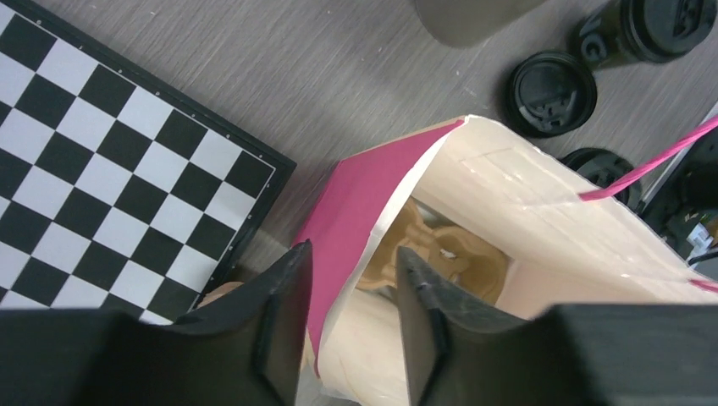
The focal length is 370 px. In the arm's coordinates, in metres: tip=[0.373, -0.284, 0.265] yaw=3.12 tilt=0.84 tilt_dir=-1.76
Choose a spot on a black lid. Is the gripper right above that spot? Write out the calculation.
Black lid: pixel (552, 97)
Going straight down, the gripper lands at: (352, 249)
Offset right in the image ≈ 0.260 m
Offset up in the image ≈ 0.127 m
Image right, in the arm's axes = (cos(yaw), sin(yaw)) = (cos(3.12), sin(3.12)) = (-1.000, 0.022)
Image up, in the arm's axes = (-sin(yaw), cos(yaw)) = (-0.022, -1.000)
Move = offset right × image right + offset up × image up = 0.260 × (-1.000, 0.022) + 0.127 × (-0.022, -1.000) = (-0.263, -0.121) m
Goal = tip + move = (0.373, -0.284) + (-0.263, -0.121) = (0.110, -0.405) m
Distance to move = √((-0.263)² + (-0.121)²) = 0.289 m
Lined up (within 0.02 m)? 0.289 ≥ 0.02, so no
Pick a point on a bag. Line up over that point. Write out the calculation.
Bag: pixel (587, 254)
Going straight down, the gripper lands at: (352, 249)
Offset right in the image ≈ 0.178 m
Offset up in the image ≈ -0.021 m
Image right, in the arm's axes = (cos(yaw), sin(yaw)) = (cos(3.12), sin(3.12)) = (-1.000, 0.022)
Image up, in the arm's axes = (-sin(yaw), cos(yaw)) = (-0.022, -1.000)
Move = offset right × image right + offset up × image up = 0.178 × (-1.000, 0.022) + (-0.021) × (-0.022, -1.000) = (-0.178, 0.025) m
Goal = tip + move = (0.373, -0.284) + (-0.178, 0.025) = (0.195, -0.259) m
Distance to move = √((-0.178)² + 0.025²) = 0.180 m
Lined up to begin with (within 0.02 m)? 0.180 ≥ 0.02, so no
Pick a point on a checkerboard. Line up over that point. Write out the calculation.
Checkerboard: pixel (140, 185)
Going straight down, the gripper lands at: (352, 249)
Offset right in the image ≈ -0.161 m
Offset up in the image ≈ 0.028 m
Image right, in the arm's axes = (cos(yaw), sin(yaw)) = (cos(3.12), sin(3.12)) = (-1.000, 0.022)
Image up, in the arm's axes = (-sin(yaw), cos(yaw)) = (-0.022, -1.000)
Move = offset right × image right + offset up × image up = -0.161 × (-1.000, 0.022) + 0.028 × (-0.022, -1.000) = (0.160, -0.032) m
Goal = tip + move = (0.373, -0.284) + (0.160, -0.032) = (0.533, -0.316) m
Distance to move = √(0.160² + (-0.032)²) = 0.163 m
Lined up to begin with (within 0.02 m)? 0.163 ≥ 0.02, so no
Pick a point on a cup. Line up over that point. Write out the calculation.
Cup: pixel (637, 31)
Going straight down, the gripper lands at: (352, 249)
Offset right in the image ≈ 0.290 m
Offset up in the image ≈ 0.171 m
Image right, in the arm's axes = (cos(yaw), sin(yaw)) = (cos(3.12), sin(3.12)) = (-1.000, 0.022)
Image up, in the arm's axes = (-sin(yaw), cos(yaw)) = (-0.022, -1.000)
Move = offset right × image right + offset up × image up = 0.290 × (-1.000, 0.022) + 0.171 × (-0.022, -1.000) = (-0.294, -0.165) m
Goal = tip + move = (0.373, -0.284) + (-0.294, -0.165) = (0.079, -0.449) m
Distance to move = √((-0.294)² + (-0.165)²) = 0.337 m
Lined up to begin with (within 0.02 m)? 0.337 ≥ 0.02, so no
